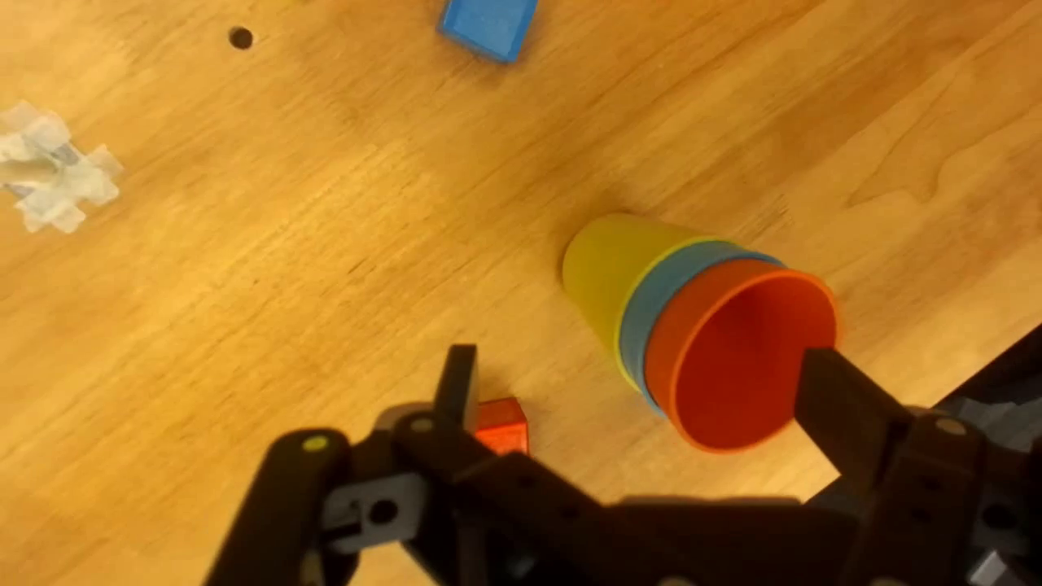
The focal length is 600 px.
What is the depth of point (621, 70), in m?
0.30
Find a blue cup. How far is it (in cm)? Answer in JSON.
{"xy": [661, 295], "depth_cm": 22.2}
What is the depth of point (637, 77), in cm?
30.3
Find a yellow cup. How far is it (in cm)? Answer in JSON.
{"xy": [615, 264], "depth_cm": 25.6}
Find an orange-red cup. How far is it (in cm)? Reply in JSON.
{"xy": [744, 369], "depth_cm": 24.8}
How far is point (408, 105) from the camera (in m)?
0.28
